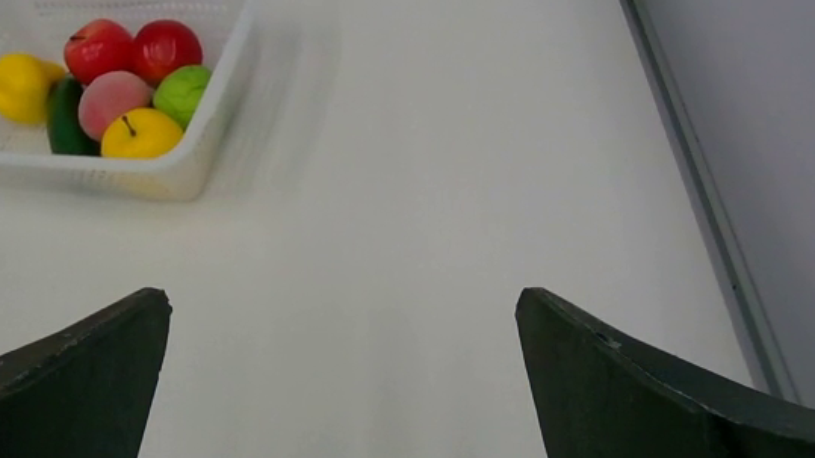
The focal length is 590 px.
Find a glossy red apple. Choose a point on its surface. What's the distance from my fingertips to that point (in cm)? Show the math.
Where the fingertips would meet: at (340, 297), depth ≈ 14.9 cm
Glossy red apple: at (165, 44), depth ≈ 62.2 cm
Forward = object depth − fingertip depth = 62.2 − 14.9 = 47.3 cm
Right of the fingertips ≈ -19.6 cm
Down from the fingertips ≈ -20.2 cm
Total distance = √(forward² + right² + down²) = √(47.3² + (-19.6)² + (-20.2)²) = 55.0 cm
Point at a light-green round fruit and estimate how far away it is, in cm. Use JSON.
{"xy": [179, 94], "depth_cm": 58.6}
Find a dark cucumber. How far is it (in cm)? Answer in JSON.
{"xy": [68, 139], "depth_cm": 60.1}
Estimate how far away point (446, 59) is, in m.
0.658
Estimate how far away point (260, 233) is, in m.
0.560
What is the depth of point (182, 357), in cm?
50.0
